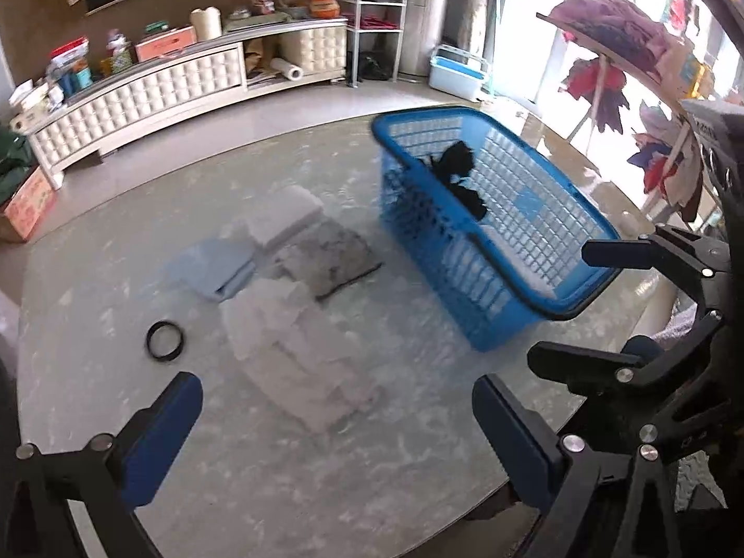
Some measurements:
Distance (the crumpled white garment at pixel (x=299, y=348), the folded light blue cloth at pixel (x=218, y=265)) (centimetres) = 13.8
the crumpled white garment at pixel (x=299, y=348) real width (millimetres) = 94
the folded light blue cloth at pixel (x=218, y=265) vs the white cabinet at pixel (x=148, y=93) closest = folded light blue cloth
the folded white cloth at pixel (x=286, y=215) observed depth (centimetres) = 37.6
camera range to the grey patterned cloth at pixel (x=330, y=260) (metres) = 0.349
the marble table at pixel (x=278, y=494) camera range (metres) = 0.223
